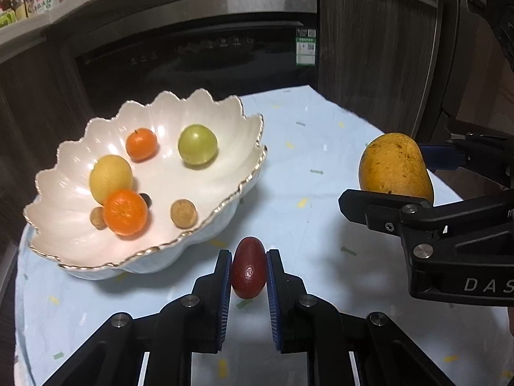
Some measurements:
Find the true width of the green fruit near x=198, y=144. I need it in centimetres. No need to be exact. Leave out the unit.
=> 5
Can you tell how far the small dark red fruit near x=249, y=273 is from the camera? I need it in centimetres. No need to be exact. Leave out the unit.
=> 11
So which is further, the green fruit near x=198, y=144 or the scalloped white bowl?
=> green fruit
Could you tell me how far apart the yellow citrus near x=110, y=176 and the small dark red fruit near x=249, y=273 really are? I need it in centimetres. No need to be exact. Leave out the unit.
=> 19
